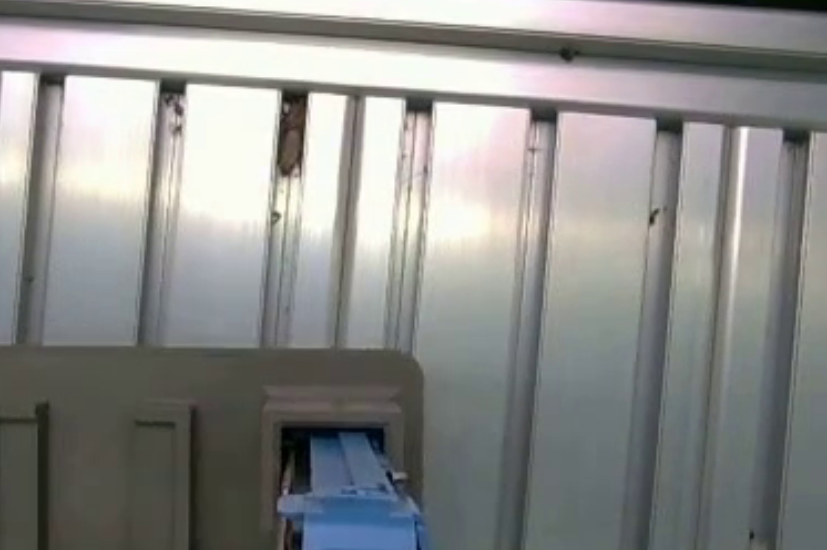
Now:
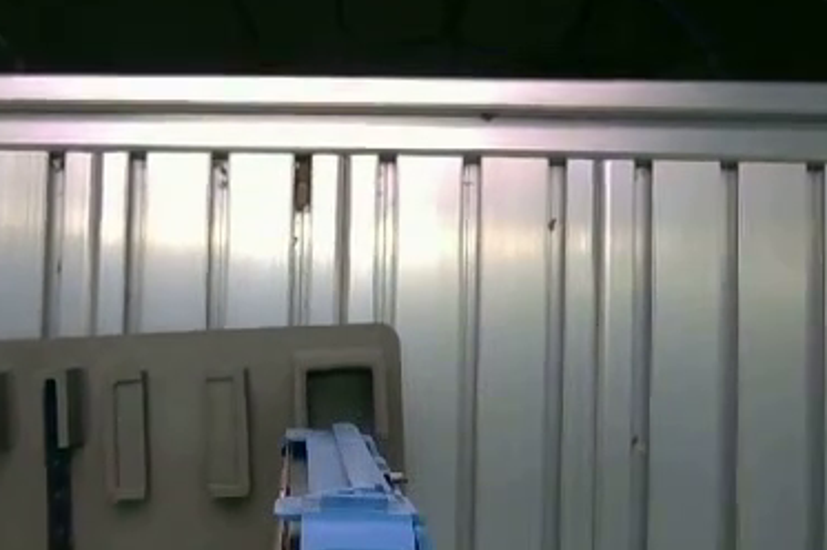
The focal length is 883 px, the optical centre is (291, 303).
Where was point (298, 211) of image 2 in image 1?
[283, 175]
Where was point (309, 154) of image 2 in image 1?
[304, 91]
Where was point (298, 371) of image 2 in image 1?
[269, 423]
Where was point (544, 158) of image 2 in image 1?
[650, 119]
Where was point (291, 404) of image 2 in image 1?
[257, 469]
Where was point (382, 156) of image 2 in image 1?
[411, 101]
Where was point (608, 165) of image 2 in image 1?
[744, 134]
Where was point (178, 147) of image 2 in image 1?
[111, 70]
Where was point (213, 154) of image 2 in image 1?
[164, 83]
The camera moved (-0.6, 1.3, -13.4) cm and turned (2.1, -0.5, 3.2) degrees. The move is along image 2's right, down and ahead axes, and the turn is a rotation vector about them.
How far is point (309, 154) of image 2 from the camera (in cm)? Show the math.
In image 1: (304, 91)
Lens distortion: small
Corrected for the turn = (304, 91) rotated by (-2.1, 0.5, -3.2) degrees = (301, 124)
Shift in y = 124 − 154 = -30 px
Pixels from centre = 124 − 303 = -179 px
Depth = (focal length × move down − pixels from centre × move ahead) ÷ shift = (883 × 1.3 − (-179) × (-13.4)) ÷ (-30) = (1147.9 − 2398.6) ÷ (-30) = -1250.7 ÷ (-30) = 41.7 cm
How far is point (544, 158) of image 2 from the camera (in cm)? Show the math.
In image 1: (650, 119)
Lens distortion: small
Corrected for the turn = (650, 119) rotated by (-2.1, 0.5, -3.2) degrees = (646, 132)
Shift in x = 646 − 544 = 102 px
Pixels from centre = 646 − 291 = 355 px
Depth = (focal length × move right − pixels from centre × move ahead) ÷ shift = (883 × (-0.6) − 355 × (-13.4)) ÷ 102 = (-529.8 − (-4757)) ÷ 102 = 4227.2 ÷ 102 = 41.4 cm
